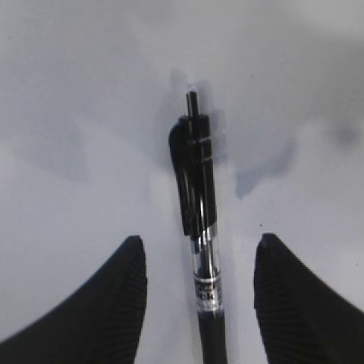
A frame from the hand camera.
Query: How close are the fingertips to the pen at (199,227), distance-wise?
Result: Approx. 0.025 m
